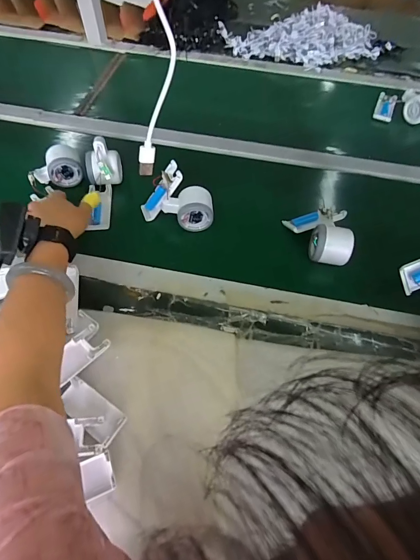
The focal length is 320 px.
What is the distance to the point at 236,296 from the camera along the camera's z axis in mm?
482

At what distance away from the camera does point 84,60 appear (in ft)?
3.812

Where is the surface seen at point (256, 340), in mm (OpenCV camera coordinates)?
(65, 84, 444)

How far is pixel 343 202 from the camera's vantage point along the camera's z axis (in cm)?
77.5

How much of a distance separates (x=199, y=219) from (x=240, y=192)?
0.118m

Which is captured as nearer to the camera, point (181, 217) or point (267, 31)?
point (181, 217)

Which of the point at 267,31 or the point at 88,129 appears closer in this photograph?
the point at 88,129

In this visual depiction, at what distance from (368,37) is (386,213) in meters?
0.537

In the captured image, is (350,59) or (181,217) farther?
(350,59)

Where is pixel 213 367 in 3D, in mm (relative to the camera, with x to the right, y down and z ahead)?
(5, 112, 413)

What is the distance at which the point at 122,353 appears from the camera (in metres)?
0.413

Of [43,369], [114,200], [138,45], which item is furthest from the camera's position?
[138,45]

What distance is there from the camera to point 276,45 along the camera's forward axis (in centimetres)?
82.5

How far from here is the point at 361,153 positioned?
0.829 meters

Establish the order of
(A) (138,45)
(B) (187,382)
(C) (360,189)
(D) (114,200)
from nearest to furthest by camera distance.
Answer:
(B) (187,382)
(D) (114,200)
(C) (360,189)
(A) (138,45)

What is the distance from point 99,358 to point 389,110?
2.615ft

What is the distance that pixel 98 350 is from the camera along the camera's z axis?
1.361ft

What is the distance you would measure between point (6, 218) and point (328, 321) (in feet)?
1.435

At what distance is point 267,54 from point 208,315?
0.756m

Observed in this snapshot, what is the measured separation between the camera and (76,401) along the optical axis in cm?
38.5

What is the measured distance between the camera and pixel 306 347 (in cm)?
44.4

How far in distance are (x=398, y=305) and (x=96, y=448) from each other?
29.77 inches

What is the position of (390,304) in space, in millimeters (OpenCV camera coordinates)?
(457, 63, 814)
